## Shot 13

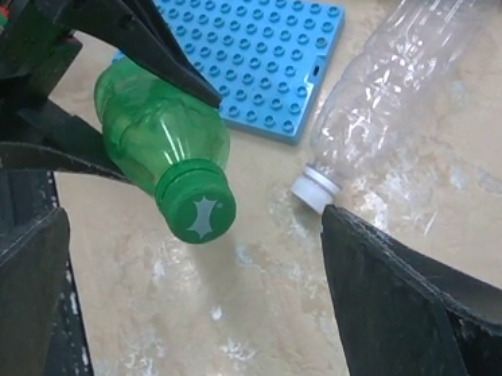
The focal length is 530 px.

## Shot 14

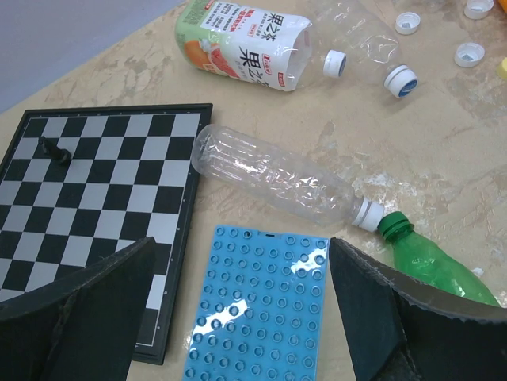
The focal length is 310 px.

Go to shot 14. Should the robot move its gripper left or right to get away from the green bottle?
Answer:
Left
